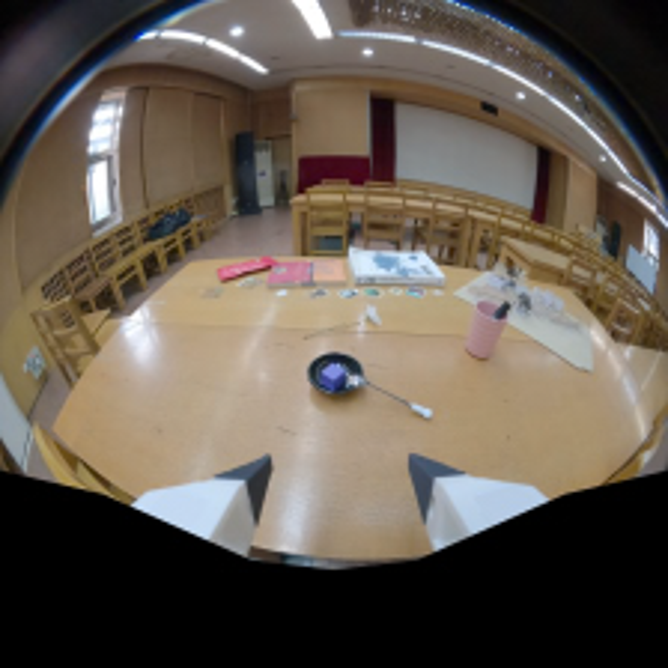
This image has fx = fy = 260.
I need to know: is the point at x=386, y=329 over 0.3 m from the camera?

Yes

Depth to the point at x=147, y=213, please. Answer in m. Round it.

2.66

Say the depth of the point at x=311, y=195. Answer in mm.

2405

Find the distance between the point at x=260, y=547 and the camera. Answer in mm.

226

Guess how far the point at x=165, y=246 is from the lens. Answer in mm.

2944

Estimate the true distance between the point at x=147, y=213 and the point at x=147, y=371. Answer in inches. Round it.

143

